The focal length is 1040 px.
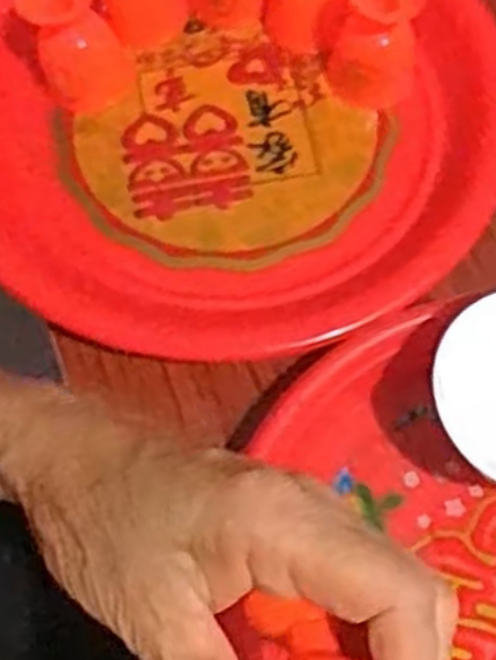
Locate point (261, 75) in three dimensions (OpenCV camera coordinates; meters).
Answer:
(0.007, -0.123, 0.501)

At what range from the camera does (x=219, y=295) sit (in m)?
0.449

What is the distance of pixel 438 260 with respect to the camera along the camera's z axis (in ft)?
1.420

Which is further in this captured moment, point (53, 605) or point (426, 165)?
point (53, 605)

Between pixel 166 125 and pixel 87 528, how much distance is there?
0.264m

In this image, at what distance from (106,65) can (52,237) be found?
0.090 m

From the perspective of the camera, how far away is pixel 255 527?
252 millimetres

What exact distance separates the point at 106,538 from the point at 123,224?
0.225 meters

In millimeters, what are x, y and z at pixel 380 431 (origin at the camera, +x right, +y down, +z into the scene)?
(55, 42, 426)

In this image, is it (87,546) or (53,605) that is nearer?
(87,546)

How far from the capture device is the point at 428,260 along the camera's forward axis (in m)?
0.435

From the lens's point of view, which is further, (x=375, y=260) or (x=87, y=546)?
(x=375, y=260)

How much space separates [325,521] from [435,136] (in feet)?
0.866

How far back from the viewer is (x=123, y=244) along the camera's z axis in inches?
18.27

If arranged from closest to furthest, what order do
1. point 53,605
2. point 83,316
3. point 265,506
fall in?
point 265,506 < point 83,316 < point 53,605

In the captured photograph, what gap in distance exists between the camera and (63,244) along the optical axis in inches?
18.07

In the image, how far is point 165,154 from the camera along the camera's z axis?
48.5 centimetres

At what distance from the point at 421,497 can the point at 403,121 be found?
0.584ft

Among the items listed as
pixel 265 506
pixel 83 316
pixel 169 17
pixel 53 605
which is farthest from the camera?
pixel 53 605

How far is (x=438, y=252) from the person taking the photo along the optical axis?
436 millimetres

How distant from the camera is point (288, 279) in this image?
0.452 meters

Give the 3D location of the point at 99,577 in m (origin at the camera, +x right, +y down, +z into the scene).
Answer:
(-0.038, 0.063, 0.270)

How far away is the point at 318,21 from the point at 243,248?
0.121 m
